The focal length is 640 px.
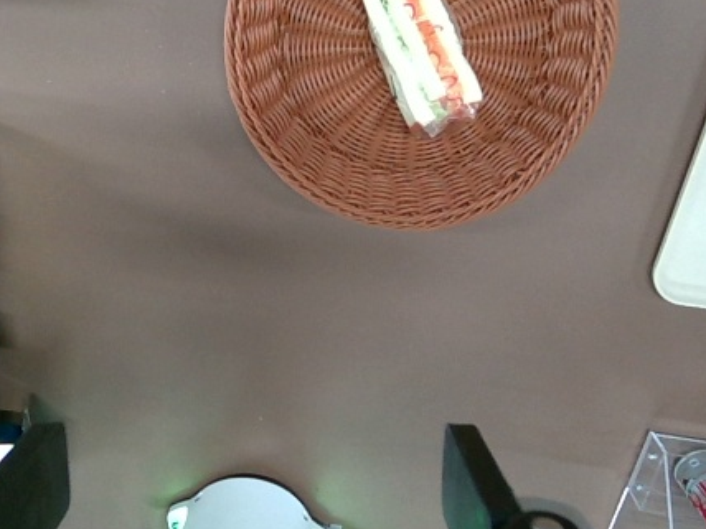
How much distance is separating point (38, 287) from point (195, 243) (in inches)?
6.88

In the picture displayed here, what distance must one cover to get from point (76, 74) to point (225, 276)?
230 mm

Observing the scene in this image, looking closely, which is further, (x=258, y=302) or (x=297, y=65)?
(x=258, y=302)

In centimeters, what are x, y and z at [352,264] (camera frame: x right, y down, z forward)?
(-0.2, -0.1, 61.6)

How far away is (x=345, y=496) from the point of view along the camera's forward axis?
73.6cm

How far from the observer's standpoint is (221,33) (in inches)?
20.77

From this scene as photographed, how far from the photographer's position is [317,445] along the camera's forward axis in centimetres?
70.7

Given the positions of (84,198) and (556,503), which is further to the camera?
(556,503)

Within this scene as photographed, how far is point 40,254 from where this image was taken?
61.6 centimetres

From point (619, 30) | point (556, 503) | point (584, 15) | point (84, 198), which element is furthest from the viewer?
point (556, 503)

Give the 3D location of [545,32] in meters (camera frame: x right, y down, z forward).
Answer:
(0.152, -0.186, 0.511)

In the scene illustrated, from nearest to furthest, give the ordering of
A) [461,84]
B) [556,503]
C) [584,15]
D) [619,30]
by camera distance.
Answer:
1. [461,84]
2. [584,15]
3. [619,30]
4. [556,503]

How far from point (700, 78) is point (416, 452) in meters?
0.452

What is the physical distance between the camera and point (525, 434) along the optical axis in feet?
2.281

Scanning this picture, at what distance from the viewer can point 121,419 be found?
697mm

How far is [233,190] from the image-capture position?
1.922ft

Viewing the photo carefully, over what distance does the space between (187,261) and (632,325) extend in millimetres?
436

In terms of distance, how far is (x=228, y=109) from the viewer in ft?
1.820

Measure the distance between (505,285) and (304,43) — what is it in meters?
0.294

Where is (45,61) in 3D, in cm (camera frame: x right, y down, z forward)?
(-27.2, -18.0, 53.8)

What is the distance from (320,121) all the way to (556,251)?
9.87 inches

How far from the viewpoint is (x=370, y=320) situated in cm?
64.1
